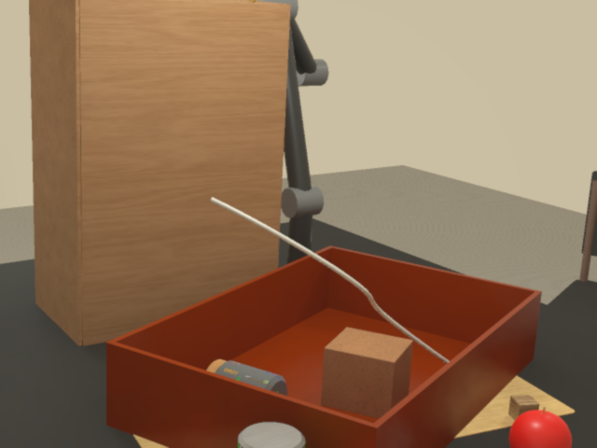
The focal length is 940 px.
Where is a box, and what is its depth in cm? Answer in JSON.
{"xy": [366, 372], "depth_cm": 130.9}
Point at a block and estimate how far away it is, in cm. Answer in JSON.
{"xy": [521, 405], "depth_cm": 132.0}
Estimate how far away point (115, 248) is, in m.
1.512
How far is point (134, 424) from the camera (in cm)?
123.6
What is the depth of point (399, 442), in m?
1.104
